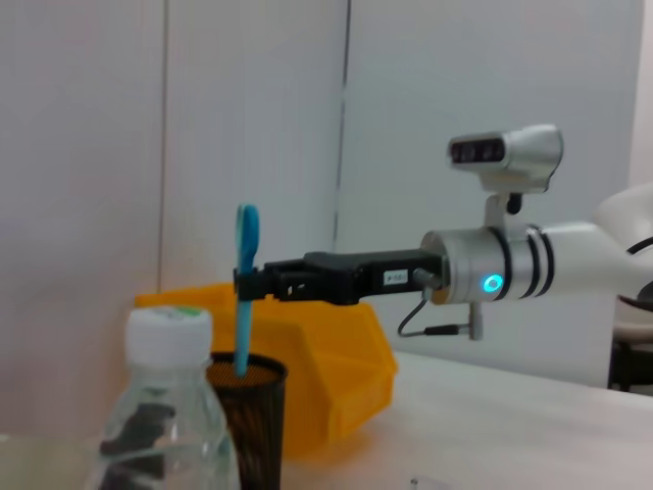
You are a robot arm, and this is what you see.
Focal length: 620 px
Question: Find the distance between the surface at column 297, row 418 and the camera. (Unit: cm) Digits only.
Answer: 51.5

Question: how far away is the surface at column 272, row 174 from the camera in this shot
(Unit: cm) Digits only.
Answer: 80.2

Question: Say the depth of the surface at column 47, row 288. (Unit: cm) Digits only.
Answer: 50.3

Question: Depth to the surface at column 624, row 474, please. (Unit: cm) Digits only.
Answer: 54.4

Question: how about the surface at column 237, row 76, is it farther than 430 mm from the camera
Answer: yes

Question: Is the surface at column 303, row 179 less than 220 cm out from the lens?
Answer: yes

